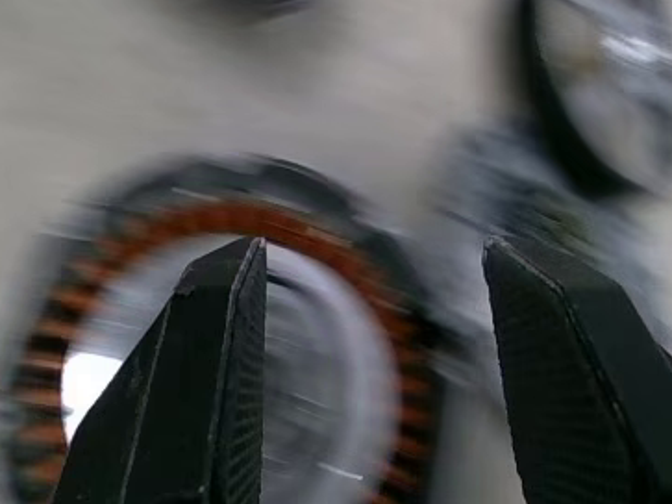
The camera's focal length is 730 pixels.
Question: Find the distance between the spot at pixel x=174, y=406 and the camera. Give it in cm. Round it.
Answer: 7 centimeters

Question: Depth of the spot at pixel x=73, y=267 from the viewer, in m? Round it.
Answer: 0.13 meters

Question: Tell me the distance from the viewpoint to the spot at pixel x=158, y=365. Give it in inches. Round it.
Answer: 3 inches

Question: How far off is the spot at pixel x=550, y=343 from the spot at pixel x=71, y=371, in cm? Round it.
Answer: 9 centimeters

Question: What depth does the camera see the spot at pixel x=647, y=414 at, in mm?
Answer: 67 millimeters

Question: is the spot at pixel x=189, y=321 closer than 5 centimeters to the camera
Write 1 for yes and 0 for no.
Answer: 0

